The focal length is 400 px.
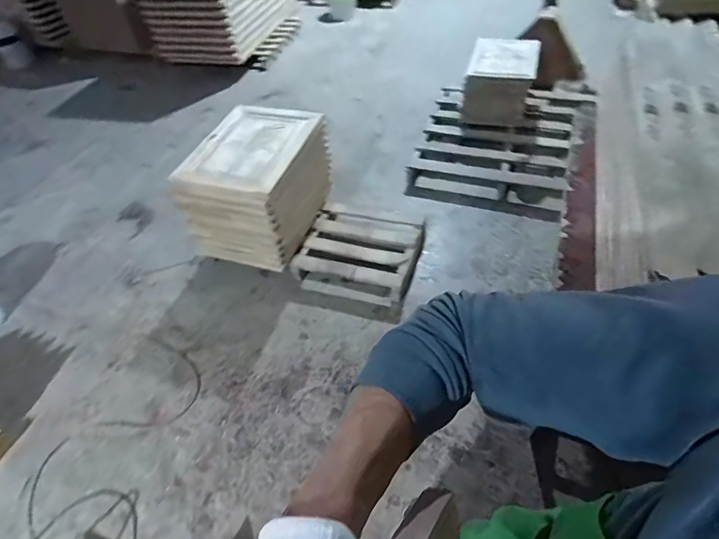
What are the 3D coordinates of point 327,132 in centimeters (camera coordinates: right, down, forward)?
(-15.8, -67.2, 196.2)

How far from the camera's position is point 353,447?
21.5 centimetres

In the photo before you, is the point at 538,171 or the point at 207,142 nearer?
the point at 207,142

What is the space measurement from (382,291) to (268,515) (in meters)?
0.95

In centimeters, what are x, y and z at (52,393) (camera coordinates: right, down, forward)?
(-122.8, 49.7, 160.4)

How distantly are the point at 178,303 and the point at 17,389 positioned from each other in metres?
0.67

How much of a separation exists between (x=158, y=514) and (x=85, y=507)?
245mm

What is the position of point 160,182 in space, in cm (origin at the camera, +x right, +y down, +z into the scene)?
(-115.4, -50.6, 232.2)

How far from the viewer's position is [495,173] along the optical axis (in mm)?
2100

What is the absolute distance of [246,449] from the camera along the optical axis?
1.45 metres

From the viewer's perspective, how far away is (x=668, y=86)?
89.2 cm

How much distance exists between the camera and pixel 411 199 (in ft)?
7.16

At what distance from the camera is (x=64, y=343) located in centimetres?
172.0

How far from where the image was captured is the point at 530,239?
195.1 cm

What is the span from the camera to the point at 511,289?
1770mm

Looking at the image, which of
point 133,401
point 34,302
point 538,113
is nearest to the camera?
point 133,401

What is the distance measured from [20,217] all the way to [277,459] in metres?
2.02

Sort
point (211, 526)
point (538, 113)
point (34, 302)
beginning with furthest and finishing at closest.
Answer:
point (538, 113) > point (34, 302) > point (211, 526)

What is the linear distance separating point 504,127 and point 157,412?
2.30 metres

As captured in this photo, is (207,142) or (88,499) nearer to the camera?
(88,499)

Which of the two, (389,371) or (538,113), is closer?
(389,371)

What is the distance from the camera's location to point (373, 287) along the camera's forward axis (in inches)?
71.27

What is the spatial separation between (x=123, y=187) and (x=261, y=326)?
129.6 cm
